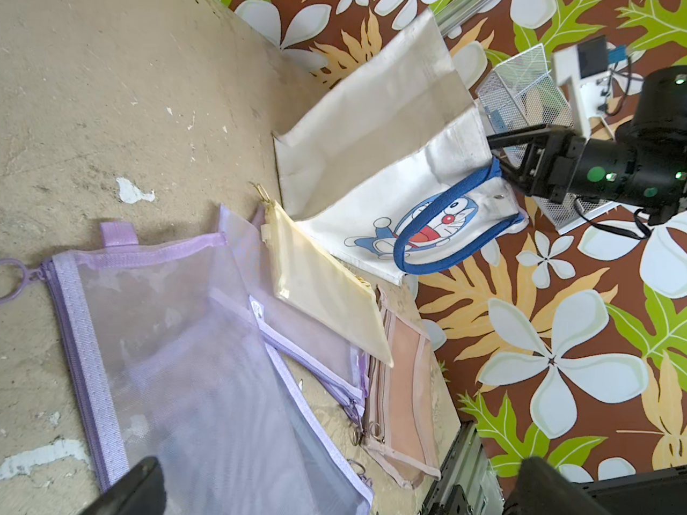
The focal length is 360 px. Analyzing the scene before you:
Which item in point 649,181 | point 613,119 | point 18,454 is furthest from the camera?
point 613,119

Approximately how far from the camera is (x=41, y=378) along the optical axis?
18.8cm

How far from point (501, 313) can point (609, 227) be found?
226 mm

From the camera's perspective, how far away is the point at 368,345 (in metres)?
0.435

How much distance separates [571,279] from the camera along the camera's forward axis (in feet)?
2.136

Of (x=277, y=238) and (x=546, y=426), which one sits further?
(x=546, y=426)

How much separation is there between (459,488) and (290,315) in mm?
408

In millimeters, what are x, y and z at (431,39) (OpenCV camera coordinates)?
(95, -219, 401)

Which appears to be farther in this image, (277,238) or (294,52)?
(294,52)

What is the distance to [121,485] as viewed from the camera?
7.8 centimetres

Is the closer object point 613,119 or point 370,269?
point 370,269

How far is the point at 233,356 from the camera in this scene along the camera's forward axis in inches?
11.03

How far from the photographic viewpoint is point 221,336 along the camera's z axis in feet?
0.922

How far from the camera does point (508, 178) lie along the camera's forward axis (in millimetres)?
420

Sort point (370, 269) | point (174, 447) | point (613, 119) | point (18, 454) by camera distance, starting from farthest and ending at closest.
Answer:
point (613, 119), point (370, 269), point (174, 447), point (18, 454)

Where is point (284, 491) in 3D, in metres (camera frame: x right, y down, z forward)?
(-0.044, 0.163, 0.260)

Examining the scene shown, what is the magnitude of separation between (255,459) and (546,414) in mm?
623

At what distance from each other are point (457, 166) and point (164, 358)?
0.329 metres

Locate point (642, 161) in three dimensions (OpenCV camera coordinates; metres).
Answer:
(0.302, -0.090, 0.370)

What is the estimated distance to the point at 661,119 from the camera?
1.201 ft

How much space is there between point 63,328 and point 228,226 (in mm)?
157

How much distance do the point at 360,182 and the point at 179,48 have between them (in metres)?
0.242

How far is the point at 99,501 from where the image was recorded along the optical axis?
0.073 m
